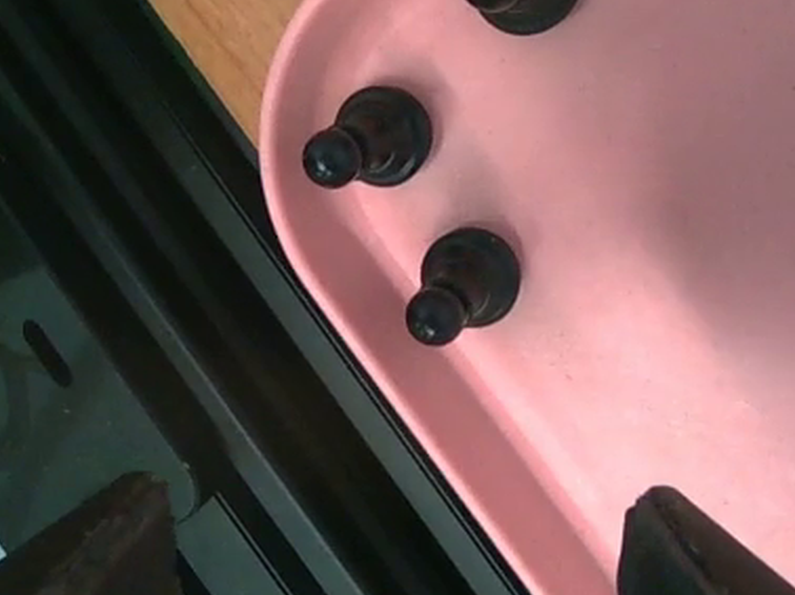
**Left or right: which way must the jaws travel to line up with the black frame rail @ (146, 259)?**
left

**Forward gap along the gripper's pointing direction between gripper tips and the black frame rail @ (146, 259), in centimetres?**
about 7.8 cm

